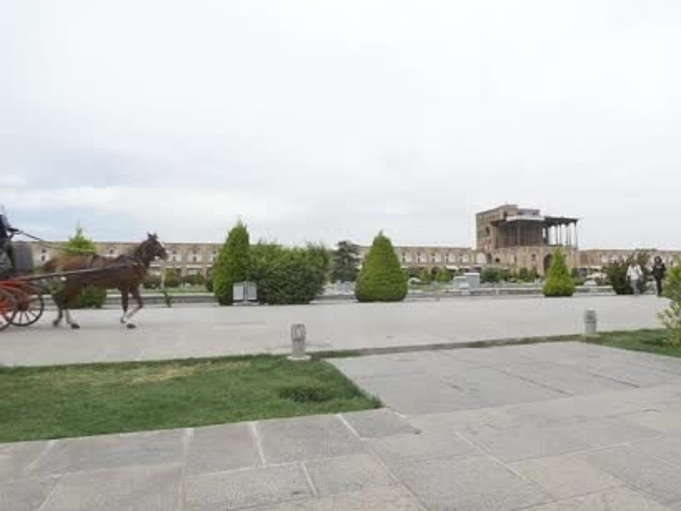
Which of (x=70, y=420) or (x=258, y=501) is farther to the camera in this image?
(x=70, y=420)

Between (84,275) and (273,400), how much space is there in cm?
712

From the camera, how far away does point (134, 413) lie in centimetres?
392

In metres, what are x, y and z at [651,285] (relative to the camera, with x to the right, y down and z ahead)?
(18.58, 1.80, 25.56)

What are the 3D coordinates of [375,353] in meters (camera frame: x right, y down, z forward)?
(0.54, 1.49, 6.65)

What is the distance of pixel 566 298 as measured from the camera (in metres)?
19.9

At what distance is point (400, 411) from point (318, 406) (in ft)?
2.45

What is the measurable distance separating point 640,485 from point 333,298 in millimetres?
19105

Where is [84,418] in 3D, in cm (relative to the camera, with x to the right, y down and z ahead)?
(-214, 137, 381)

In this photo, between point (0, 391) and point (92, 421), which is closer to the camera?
point (92, 421)

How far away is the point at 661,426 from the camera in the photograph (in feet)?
11.1

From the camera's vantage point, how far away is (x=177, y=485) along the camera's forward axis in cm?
256

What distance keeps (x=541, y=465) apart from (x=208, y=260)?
7750 cm

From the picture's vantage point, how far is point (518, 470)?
2670 millimetres

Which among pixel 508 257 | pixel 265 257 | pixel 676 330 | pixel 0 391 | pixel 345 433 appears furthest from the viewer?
pixel 508 257

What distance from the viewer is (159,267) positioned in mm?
67585

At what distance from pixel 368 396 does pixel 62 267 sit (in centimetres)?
815

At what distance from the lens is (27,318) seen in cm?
999

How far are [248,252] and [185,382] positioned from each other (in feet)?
40.3

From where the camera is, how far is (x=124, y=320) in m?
9.41

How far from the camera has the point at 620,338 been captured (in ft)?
25.7

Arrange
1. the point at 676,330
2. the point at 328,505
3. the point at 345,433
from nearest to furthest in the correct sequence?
the point at 328,505
the point at 345,433
the point at 676,330

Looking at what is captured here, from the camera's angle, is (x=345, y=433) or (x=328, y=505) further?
(x=345, y=433)
